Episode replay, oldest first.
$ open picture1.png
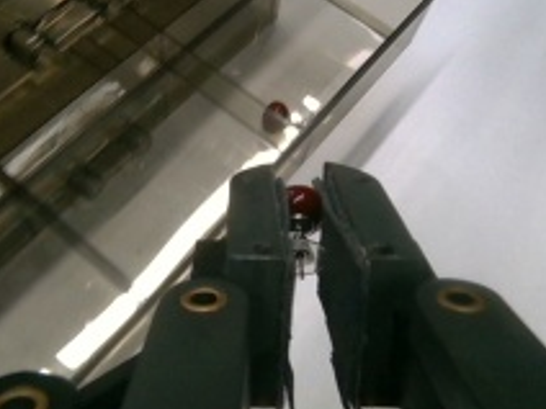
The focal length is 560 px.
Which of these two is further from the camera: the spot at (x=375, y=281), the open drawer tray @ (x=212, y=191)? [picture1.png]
The open drawer tray @ (x=212, y=191)

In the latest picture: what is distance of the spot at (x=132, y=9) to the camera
17.4 cm

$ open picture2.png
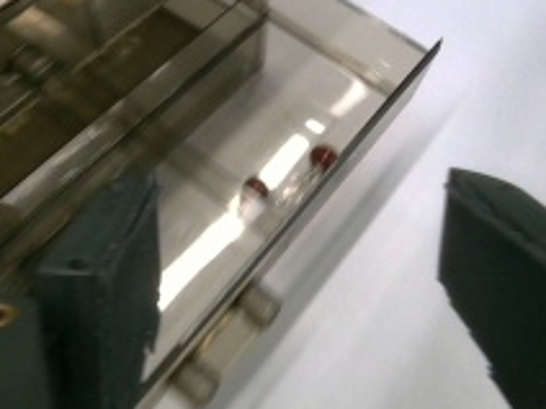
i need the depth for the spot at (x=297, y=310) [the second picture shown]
19.6 cm

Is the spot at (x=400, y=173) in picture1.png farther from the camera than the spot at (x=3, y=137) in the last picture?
Yes

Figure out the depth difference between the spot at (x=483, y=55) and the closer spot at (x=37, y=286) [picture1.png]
7.6 cm

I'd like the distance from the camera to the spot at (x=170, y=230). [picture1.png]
21.6 cm

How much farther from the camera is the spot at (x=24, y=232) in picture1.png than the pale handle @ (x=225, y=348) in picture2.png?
6.4 cm

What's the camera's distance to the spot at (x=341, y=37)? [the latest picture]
19.0 cm

